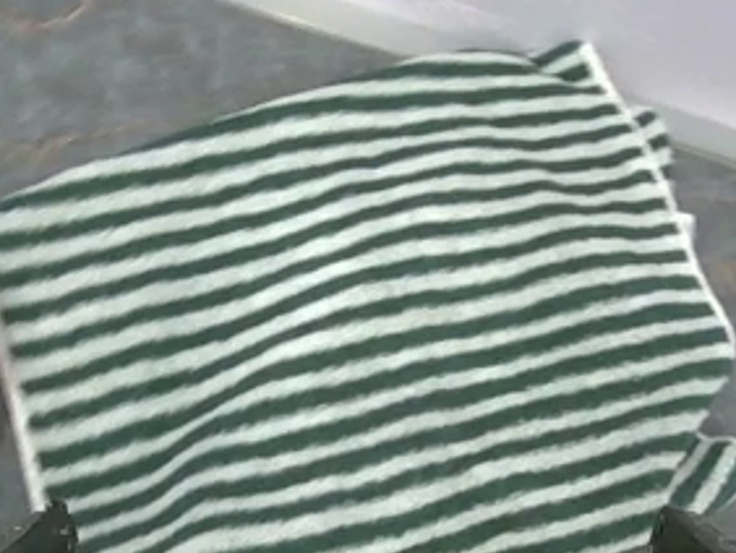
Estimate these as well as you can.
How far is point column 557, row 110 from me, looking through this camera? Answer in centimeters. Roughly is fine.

Maybe 56 centimeters.

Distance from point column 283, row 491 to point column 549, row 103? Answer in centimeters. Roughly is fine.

Looks like 27 centimeters.

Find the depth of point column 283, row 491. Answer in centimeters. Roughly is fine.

About 42 centimeters from the camera.

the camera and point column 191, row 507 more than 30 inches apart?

nope

